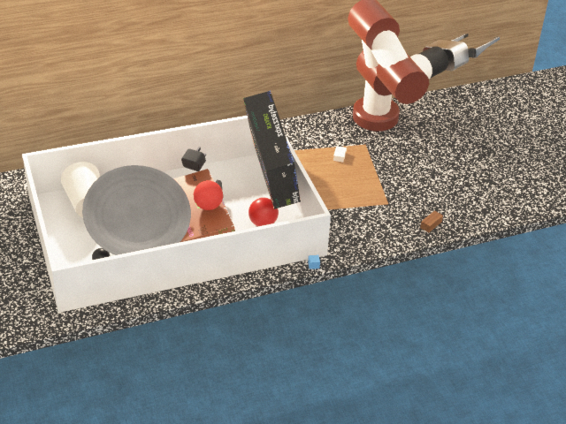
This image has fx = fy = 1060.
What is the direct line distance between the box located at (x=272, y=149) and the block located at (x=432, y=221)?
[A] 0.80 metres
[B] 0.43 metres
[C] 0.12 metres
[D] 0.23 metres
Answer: [B] 0.43 metres
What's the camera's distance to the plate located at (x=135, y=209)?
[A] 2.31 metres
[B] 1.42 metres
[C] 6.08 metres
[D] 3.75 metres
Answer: [A] 2.31 metres
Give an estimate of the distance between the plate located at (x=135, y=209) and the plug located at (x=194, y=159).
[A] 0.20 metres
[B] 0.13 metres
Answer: [A] 0.20 metres
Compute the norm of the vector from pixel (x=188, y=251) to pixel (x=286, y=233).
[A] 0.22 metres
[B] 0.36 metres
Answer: [A] 0.22 metres
